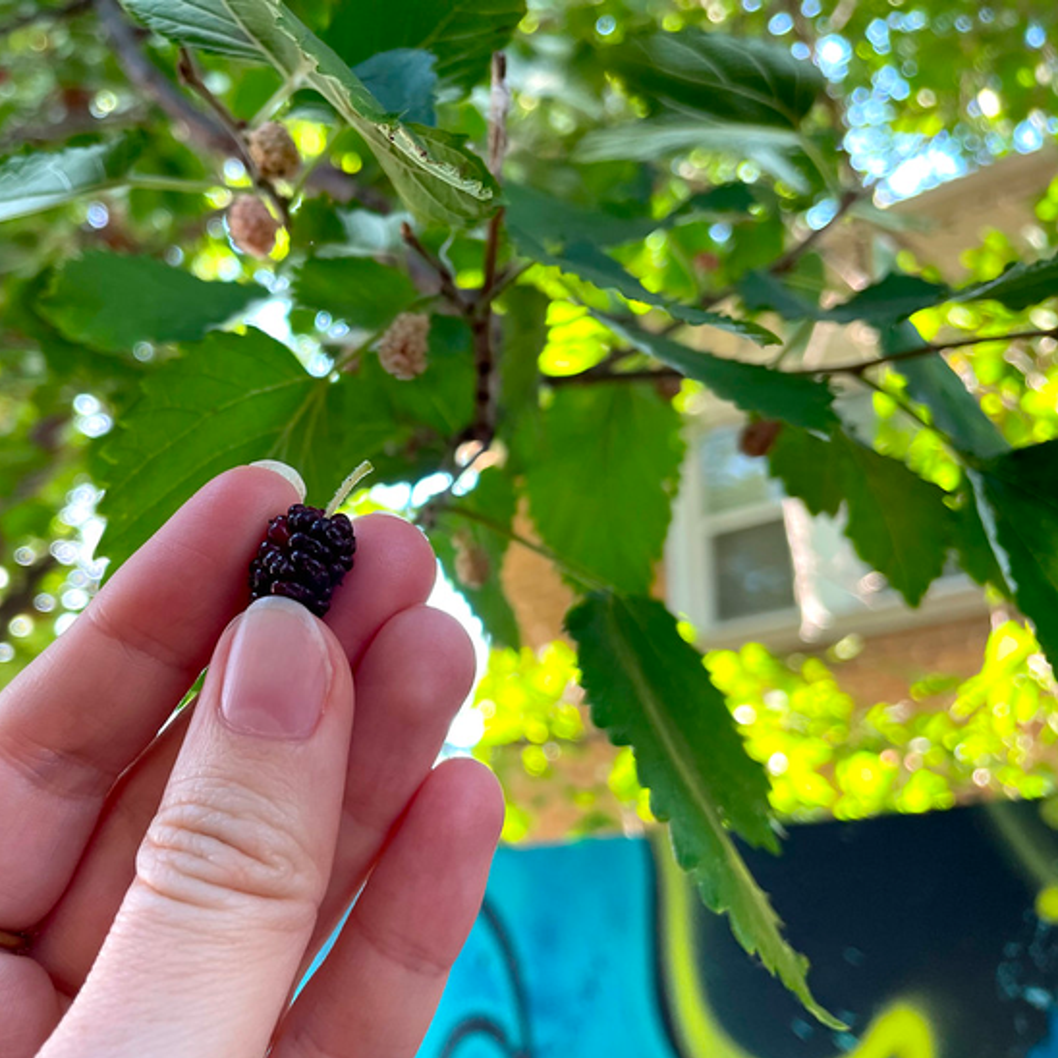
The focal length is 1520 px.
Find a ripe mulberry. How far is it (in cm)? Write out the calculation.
Position in the image: (307, 553)
Edge pixels: (257, 599), (369, 466)
Span in pixels = sqrt((369 - 257)^2 + (599 - 466)^2) = 174 px
Actual span ≈ 1.8 cm
Depth = focal length * actual span / span in pixels = 1520 * 1.8 / 174 = 15.7 cm
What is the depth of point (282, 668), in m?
0.146
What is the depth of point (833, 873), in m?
0.251
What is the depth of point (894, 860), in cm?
24.5
